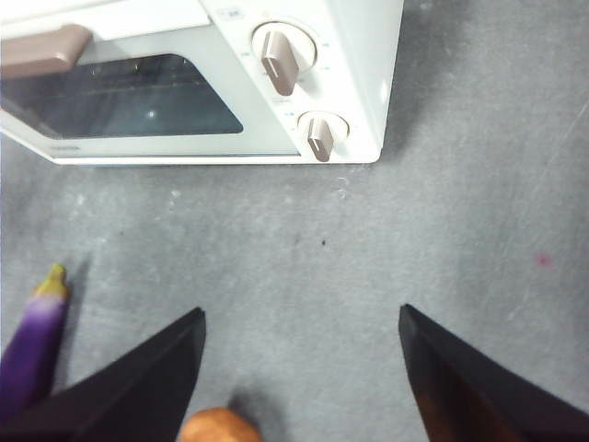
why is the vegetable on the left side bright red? It isn't red, the vegetable on the left is purple with a yellowish tip.
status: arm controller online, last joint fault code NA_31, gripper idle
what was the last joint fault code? NA_31
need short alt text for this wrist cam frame Gripper above a grey surface near a toaster oven
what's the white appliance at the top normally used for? It's a toaster oven, normally used for toasting, baking or reheating food.
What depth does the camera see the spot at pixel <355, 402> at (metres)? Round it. roughly 0.29m
